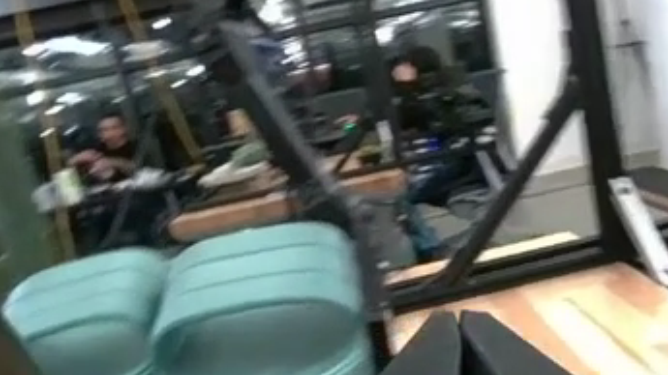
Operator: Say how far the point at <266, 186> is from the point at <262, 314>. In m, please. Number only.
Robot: 2.03
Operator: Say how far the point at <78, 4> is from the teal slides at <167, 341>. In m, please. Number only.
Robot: 4.84
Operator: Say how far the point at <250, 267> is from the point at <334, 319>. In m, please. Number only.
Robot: 0.05
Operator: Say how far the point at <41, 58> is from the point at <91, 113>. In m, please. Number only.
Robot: 0.49
